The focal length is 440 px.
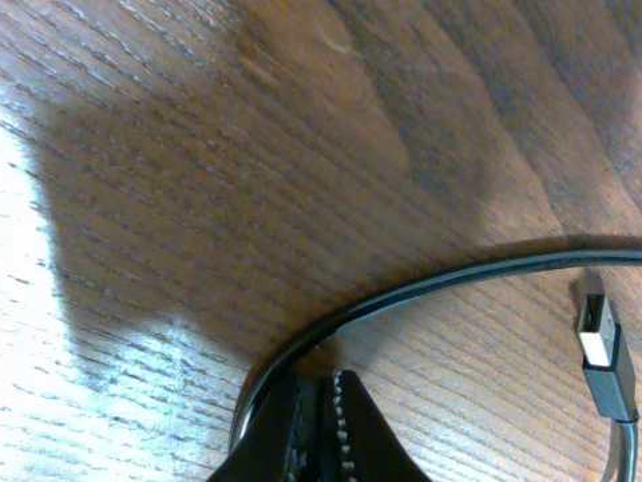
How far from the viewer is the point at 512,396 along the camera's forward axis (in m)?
0.116

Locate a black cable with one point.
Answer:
(487,269)

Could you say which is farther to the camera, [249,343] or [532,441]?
[532,441]

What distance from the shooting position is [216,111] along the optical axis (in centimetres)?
6.8

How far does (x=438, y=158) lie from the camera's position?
0.081 metres

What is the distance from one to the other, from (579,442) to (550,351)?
0.045m

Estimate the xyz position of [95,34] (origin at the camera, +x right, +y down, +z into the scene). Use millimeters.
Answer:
(-31, -29, 60)

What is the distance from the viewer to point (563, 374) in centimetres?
11.7

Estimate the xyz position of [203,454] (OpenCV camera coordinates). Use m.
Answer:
(-0.027, 0.048, 0.097)

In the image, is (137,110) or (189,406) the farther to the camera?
(189,406)

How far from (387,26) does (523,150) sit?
37 millimetres

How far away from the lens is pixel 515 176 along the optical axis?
0.087 m

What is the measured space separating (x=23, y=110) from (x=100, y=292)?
31 millimetres

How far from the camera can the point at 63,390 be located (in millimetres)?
82

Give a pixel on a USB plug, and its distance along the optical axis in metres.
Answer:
(597, 336), 0.105 metres

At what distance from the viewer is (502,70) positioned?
0.077 metres

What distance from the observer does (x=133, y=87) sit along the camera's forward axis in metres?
0.064

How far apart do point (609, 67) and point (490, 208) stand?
3.4 centimetres

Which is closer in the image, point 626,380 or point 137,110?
point 137,110
